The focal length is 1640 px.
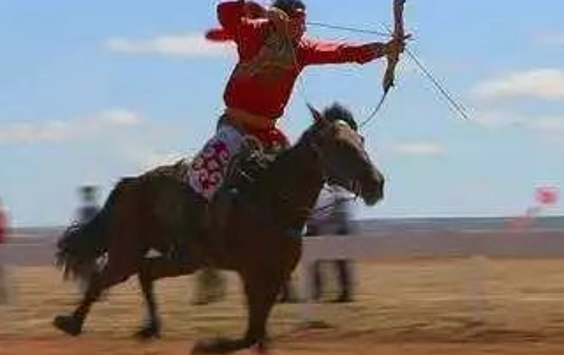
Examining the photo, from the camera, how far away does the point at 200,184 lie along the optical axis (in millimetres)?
13402

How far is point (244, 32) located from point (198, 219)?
168 centimetres

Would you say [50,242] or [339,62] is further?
[50,242]

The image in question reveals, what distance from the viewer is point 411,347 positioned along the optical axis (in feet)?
53.9

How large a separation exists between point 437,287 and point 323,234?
3.07 meters

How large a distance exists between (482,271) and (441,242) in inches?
26.4

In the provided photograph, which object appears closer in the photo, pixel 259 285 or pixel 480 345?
pixel 259 285

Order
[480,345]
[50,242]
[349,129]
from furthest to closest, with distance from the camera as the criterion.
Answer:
[50,242]
[480,345]
[349,129]

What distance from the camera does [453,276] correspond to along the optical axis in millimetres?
27982

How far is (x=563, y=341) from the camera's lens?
54.2 ft

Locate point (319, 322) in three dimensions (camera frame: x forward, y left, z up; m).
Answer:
(19.05, -0.44, -1.68)

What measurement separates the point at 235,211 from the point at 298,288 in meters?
7.43

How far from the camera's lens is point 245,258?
12919 millimetres

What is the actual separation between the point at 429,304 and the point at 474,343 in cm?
359

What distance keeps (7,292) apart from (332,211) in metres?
8.39

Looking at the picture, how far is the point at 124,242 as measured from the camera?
1465cm

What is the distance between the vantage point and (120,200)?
48.4ft

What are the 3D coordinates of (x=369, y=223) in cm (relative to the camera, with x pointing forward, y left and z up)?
(6482, -345, -181)

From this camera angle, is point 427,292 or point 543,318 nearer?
point 543,318

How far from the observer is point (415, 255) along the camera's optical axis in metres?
19.2

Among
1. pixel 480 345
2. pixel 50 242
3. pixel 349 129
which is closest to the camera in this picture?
pixel 349 129

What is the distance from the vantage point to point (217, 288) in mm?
16550

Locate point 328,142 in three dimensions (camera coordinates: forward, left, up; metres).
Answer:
(12.51, -0.36, 0.27)
